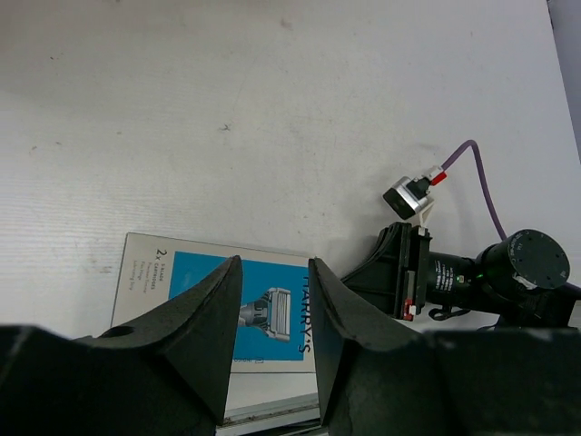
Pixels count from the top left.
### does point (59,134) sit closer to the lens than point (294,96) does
yes

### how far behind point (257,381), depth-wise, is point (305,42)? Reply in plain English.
It's 4.1 in deeper.

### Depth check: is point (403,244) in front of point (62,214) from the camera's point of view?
no

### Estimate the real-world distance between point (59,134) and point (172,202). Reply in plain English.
Approximately 4.5 in.

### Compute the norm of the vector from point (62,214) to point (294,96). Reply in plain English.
Around 11.0 in.

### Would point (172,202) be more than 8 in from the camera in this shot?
yes

